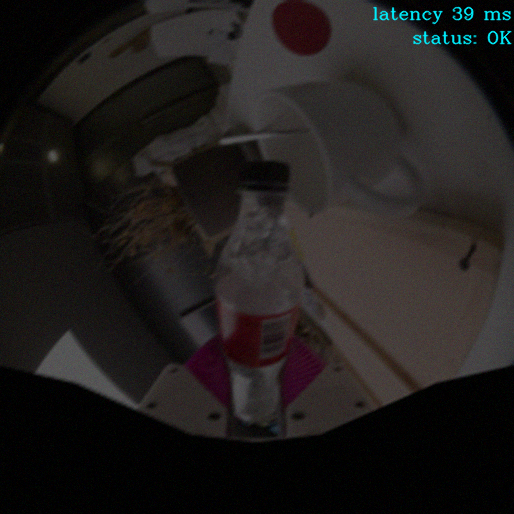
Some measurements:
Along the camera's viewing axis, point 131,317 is 2.42 metres out.
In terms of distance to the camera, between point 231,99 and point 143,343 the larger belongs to point 143,343.
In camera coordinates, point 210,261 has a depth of 2.64 metres.
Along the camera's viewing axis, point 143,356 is 2.20 metres out.
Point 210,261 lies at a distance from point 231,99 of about 2.38 metres.
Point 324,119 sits 0.08 metres from the camera.
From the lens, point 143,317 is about 2.64 metres away.
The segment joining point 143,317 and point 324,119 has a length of 3.26 metres.
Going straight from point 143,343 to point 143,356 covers 0.23 metres.
